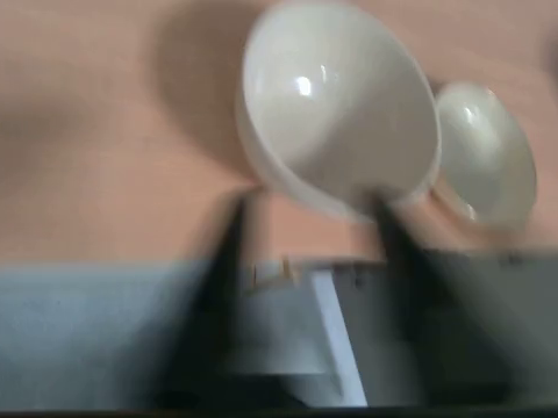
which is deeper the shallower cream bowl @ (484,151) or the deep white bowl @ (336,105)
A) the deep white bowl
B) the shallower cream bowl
B
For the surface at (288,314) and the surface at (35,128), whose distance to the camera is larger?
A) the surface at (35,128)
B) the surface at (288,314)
B
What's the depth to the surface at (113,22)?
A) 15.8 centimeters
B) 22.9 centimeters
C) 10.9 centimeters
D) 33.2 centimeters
B
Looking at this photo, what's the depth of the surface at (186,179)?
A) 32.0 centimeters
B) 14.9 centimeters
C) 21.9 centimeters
C
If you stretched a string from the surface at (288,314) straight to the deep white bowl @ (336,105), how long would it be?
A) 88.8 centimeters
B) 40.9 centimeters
A
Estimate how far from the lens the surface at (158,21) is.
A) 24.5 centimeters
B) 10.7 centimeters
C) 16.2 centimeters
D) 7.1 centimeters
A
